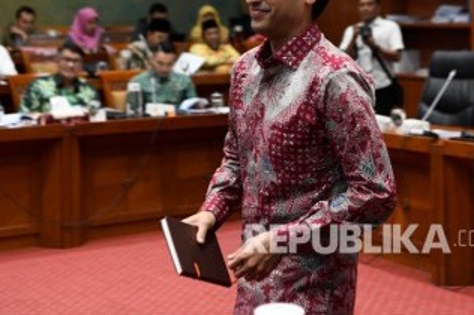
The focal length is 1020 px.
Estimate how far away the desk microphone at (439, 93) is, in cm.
549.6
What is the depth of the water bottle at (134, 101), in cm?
614.1
